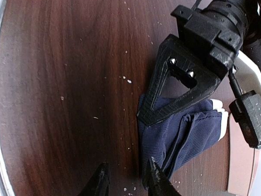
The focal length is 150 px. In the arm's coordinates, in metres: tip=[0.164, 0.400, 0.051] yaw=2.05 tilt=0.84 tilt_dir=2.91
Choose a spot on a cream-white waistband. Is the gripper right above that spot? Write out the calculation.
Cream-white waistband: at (224, 124)
Going straight down, the gripper lands at: (103, 157)
Offset right in the image: about 0.239 m
Offset up in the image: about 0.012 m
Image right, in the arm's axes = (cos(yaw), sin(yaw)) = (cos(2.05), sin(2.05)) = (-0.461, 0.887)
Image up, in the arm's axes = (-sin(yaw), cos(yaw)) = (-0.887, -0.461)
Move = offset right * image right + offset up * image up = 0.239 * (-0.461, 0.887) + 0.012 * (-0.887, -0.461) = (-0.121, 0.206) m
Goal = tip + move = (0.164, 0.400) + (-0.121, 0.206) = (0.043, 0.606) m
Length of the move = sqrt((-0.121)^2 + 0.206^2) = 0.239 m
Lined up (within 0.02 m)? 0.239 >= 0.02, so no
